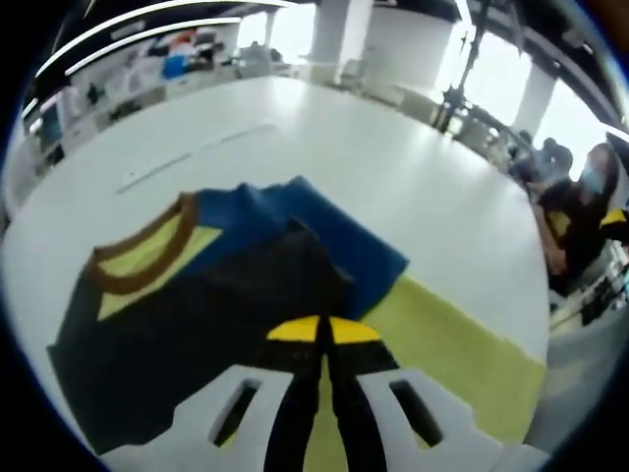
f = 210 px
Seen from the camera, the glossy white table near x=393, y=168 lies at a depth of 291 millimeters.
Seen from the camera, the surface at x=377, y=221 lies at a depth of 207 millimeters.
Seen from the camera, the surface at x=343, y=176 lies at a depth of 254 millimeters.
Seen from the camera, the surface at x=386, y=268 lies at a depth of 154 millimeters.
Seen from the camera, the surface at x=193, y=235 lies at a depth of 160 millimeters.
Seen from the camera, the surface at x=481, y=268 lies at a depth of 182 millimeters.
